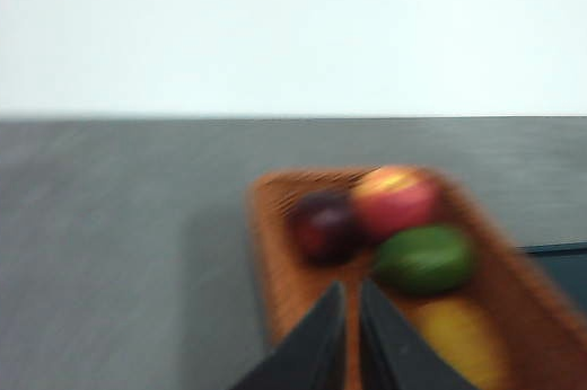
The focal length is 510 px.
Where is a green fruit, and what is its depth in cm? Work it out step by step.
Position in the image: (428, 259)
Opposite edges: (376, 260), (473, 260)
Apparent size = 473 - 376 = 97 px
True size ~ 7.6 cm
Depth = focal length * true size / apparent size = 510 * 7.6 / 97 = 40.0 cm
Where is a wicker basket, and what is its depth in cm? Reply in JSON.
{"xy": [574, 387], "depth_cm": 31.4}
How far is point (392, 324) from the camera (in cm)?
9.8
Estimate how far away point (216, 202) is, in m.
0.53
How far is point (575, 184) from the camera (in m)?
0.67
